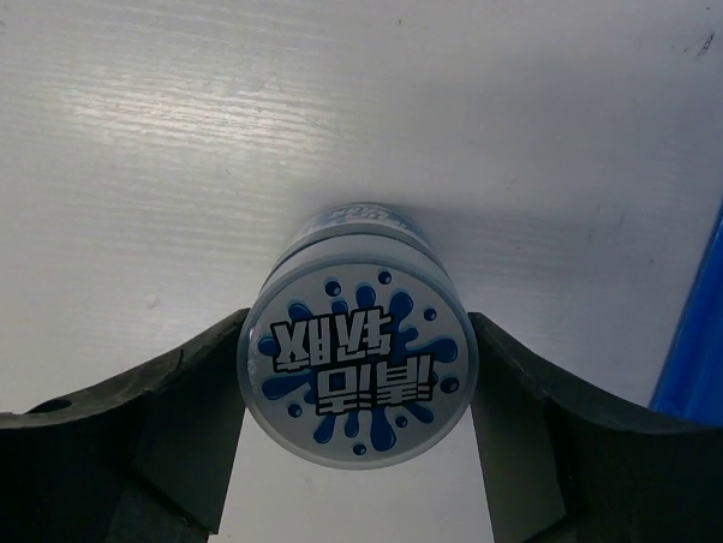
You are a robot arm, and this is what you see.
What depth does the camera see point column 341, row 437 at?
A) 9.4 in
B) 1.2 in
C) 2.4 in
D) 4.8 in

D)

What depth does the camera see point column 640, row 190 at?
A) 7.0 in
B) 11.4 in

A)

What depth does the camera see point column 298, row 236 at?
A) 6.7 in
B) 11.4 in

A)

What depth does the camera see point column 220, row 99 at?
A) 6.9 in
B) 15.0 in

A)

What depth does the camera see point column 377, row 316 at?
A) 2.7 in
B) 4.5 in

B)

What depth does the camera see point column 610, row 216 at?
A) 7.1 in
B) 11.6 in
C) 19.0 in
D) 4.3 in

A)

